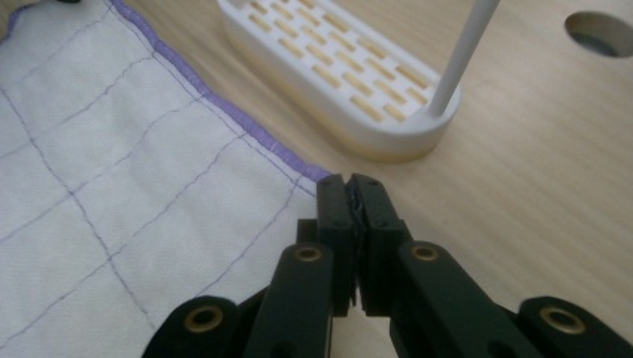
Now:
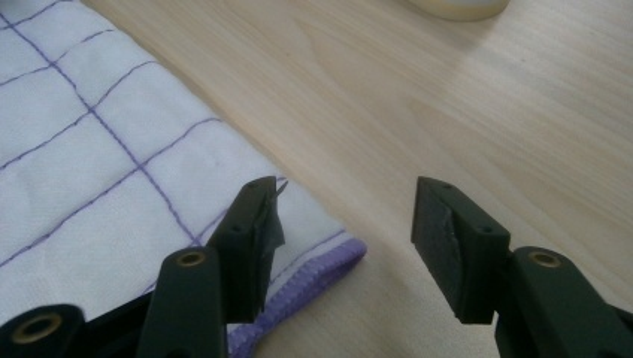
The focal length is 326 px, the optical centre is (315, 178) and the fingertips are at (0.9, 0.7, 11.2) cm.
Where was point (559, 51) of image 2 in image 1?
[487, 211]
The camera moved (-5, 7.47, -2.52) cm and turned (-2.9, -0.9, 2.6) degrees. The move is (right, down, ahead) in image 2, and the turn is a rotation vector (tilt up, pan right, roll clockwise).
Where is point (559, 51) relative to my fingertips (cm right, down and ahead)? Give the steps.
Same point in image 1: (487, 211)
Lens distortion: small
With the camera's turn undone = (487, 211) rotated by (2.9, 0.9, -2.6) degrees = (494, 187)
Disparity in y = 187 - 51 = 136 px
Pixels from centre = 187 - 178 = 9 px
Depth = (focal length * move down - pixels from centre * move ahead) / disparity = (326 * 7.47 - 9 * (-2.52)) / 136 = (2435.22 - (-22.68)) / 136 = 2457.9 / 136 = 18.1 cm
Right of the camera ~ 13.7 cm
Down from the camera ~ -7.2 cm
From the fingertips = (right, down, depth) - fingertips = (13.7, -7.2, 18.1) - (0.9, 0.7, 11.2) = (12.8, -7.9, 6.9) cm
Between the fingers? no
